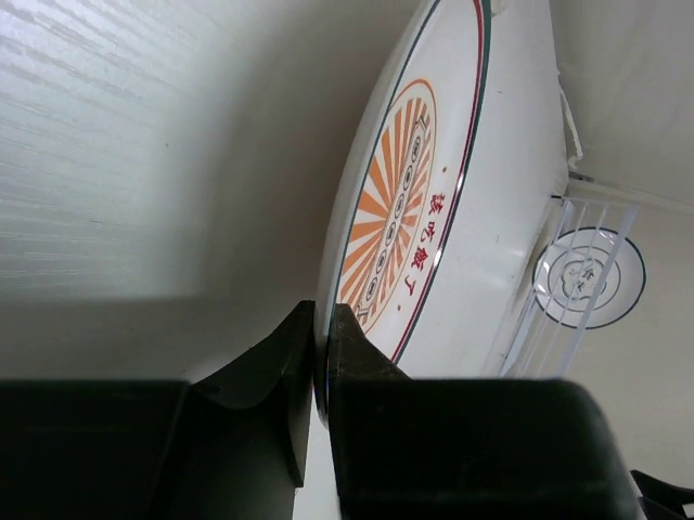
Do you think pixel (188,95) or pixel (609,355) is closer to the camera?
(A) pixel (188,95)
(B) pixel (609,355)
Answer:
A
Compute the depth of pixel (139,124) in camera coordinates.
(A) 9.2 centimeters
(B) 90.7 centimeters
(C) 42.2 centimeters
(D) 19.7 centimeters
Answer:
A
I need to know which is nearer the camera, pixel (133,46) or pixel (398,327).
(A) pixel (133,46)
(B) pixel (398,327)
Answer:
A
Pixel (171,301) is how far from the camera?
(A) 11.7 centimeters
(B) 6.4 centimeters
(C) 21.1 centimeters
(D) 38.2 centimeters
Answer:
A
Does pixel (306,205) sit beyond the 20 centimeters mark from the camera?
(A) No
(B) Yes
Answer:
A
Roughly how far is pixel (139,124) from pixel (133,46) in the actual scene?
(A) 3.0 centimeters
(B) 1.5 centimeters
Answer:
B
